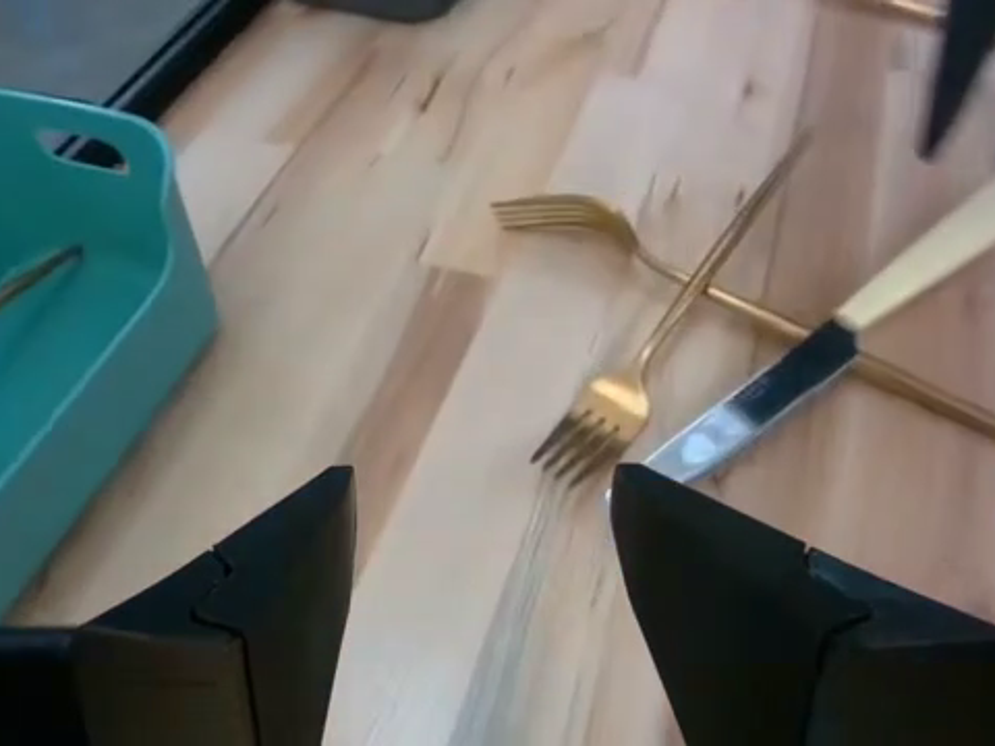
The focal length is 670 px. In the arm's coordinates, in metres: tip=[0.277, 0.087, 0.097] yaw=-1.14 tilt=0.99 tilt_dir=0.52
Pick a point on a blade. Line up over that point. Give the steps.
Blade: at (751, 411)
Going straight down, the gripper lands at: (505, 660)
Error right in the picture ≈ 0.084 m
Error up in the picture ≈ 0.069 m
Picture right, in the arm's axes = (cos(yaw), sin(yaw)) = (cos(-1.14), sin(-1.14)) = (0.418, -0.909)
Picture up, in the arm's axes = (-sin(yaw), cos(yaw)) = (0.909, 0.418)
Move = error right × picture right + error up × picture up = 0.084 × (0.418, -0.909) + 0.069 × (0.909, 0.418) = (0.098, -0.048) m
New position = tip + move = (0.277, 0.087) + (0.098, -0.048) = (0.375, 0.039) m
Length of the move = √(0.098² + (-0.048)²) = 0.109 m
Lined up before moving (within 0.02 m)? 0.109 ≥ 0.02, so no
